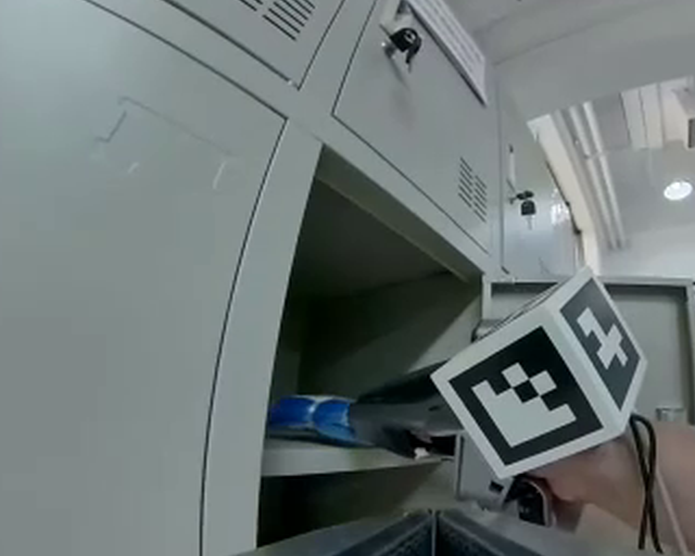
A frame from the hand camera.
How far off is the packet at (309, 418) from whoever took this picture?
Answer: 27.9 cm
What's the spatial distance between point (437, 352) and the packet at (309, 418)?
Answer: 20.2 cm
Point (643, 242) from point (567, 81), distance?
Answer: 606.2 cm
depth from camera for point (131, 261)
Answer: 14.3 cm
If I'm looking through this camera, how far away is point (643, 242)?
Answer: 495.6 cm
